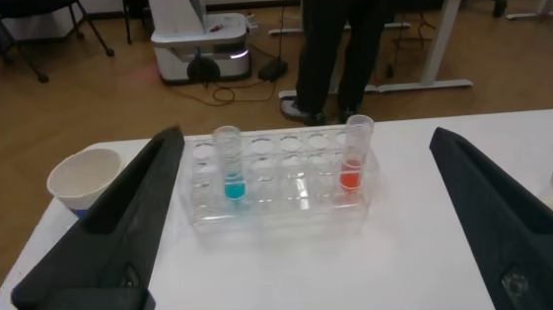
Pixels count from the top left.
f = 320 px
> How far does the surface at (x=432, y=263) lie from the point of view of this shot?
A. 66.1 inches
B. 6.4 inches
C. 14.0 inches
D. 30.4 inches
C.
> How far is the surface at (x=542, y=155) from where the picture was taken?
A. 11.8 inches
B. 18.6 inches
B.
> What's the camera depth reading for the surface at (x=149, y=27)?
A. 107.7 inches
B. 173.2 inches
A.
